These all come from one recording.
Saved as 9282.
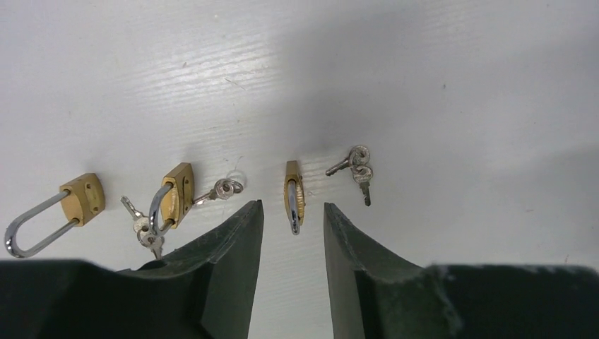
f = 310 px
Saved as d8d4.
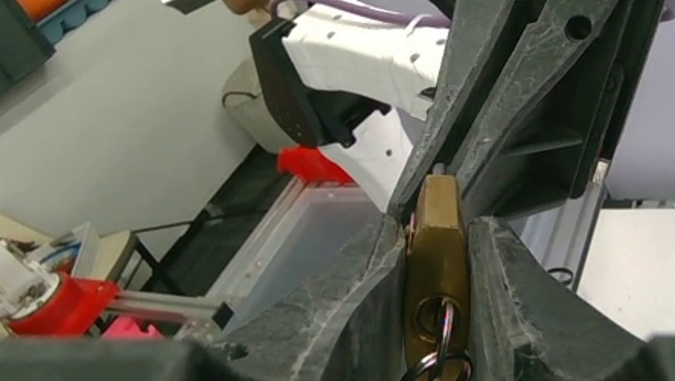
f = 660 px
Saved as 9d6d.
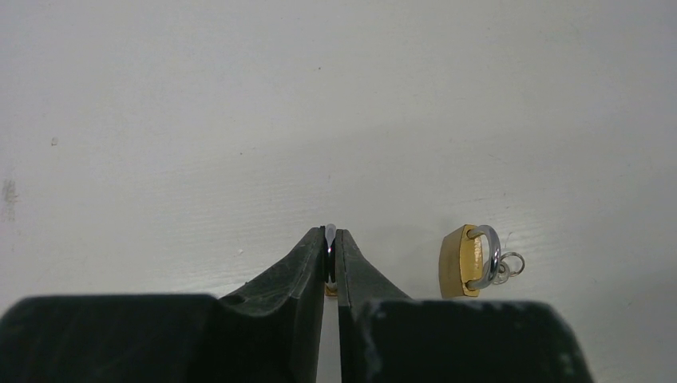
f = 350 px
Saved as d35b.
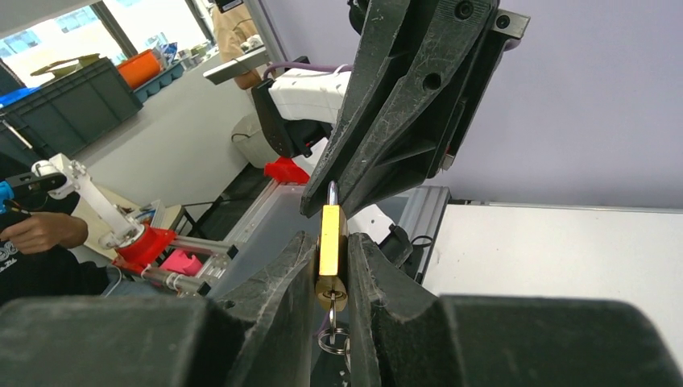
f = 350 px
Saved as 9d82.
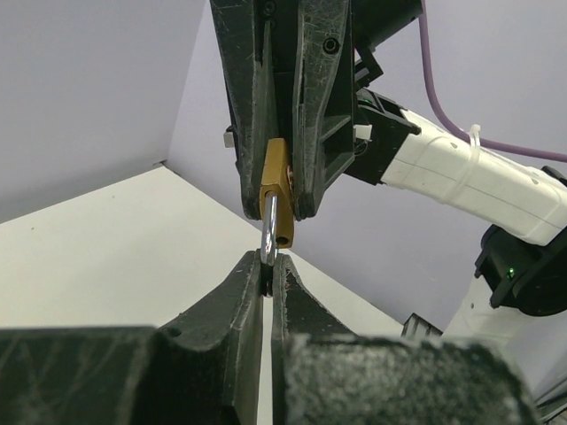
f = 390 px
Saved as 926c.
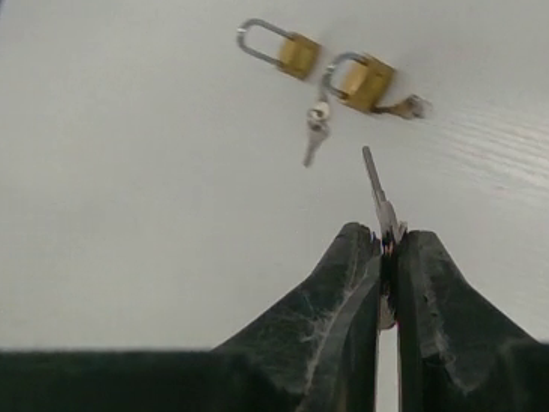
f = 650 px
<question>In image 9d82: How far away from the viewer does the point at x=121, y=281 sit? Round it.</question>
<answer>66 cm.</answer>
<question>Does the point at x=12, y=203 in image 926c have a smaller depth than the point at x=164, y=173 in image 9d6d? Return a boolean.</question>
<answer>False</answer>
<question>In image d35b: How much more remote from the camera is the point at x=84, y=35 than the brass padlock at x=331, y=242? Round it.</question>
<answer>204 cm.</answer>
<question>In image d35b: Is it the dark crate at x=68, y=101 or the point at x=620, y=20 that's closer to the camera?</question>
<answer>The point at x=620, y=20.</answer>
